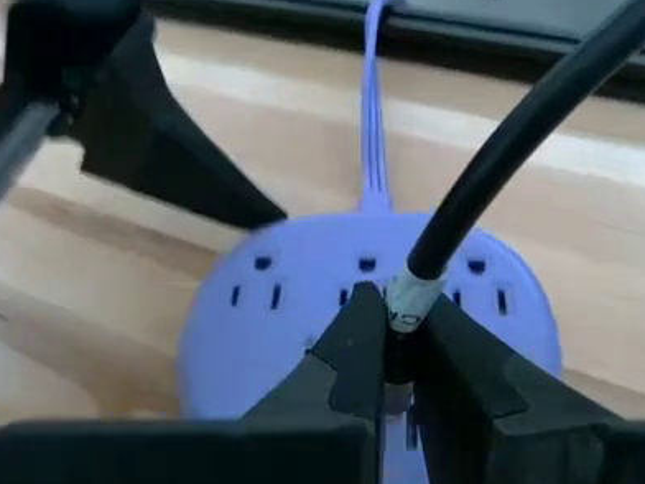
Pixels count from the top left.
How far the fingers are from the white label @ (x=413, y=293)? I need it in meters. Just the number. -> 0.025
